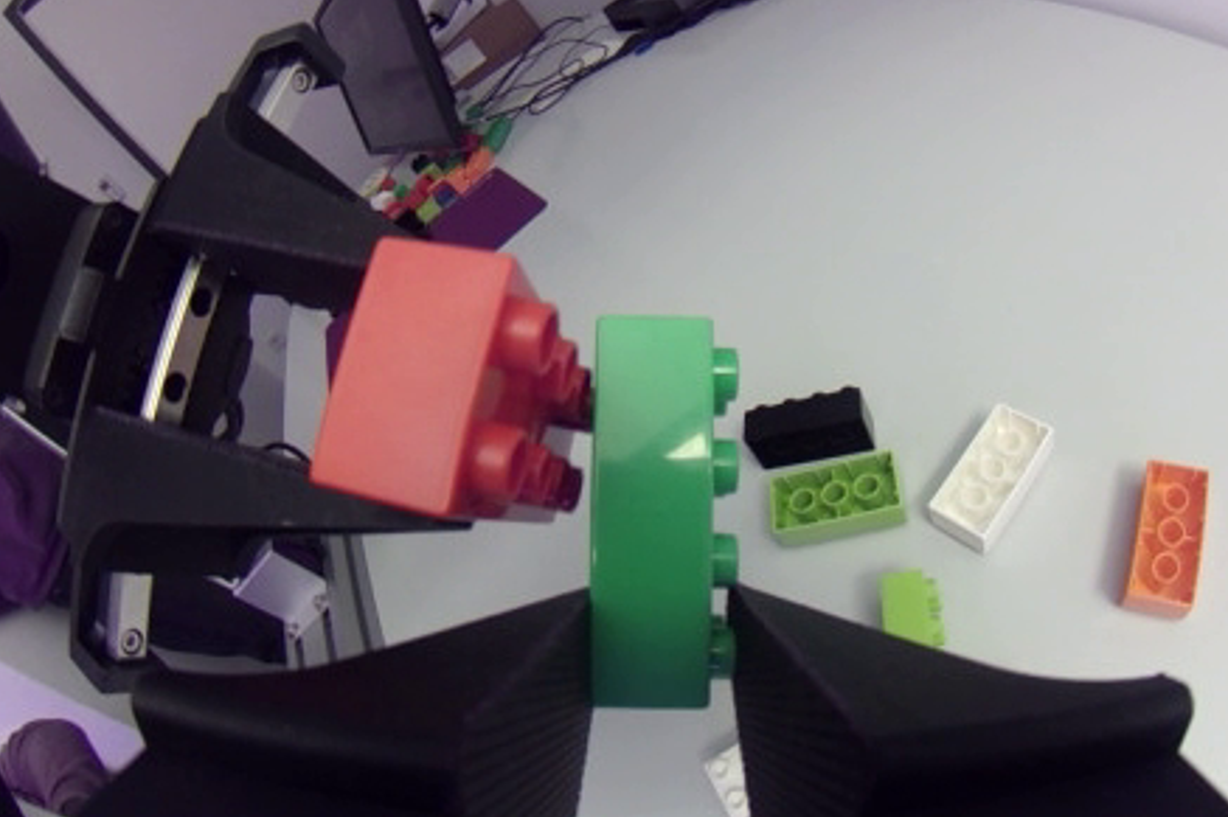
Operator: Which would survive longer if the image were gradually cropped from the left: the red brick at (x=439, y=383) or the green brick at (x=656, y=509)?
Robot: the green brick
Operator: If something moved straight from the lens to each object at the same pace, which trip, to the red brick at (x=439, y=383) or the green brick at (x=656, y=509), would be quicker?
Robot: the red brick
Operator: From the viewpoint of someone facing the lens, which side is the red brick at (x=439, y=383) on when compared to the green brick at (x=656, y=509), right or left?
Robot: right
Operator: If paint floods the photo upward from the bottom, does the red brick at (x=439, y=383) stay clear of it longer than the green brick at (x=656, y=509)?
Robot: yes
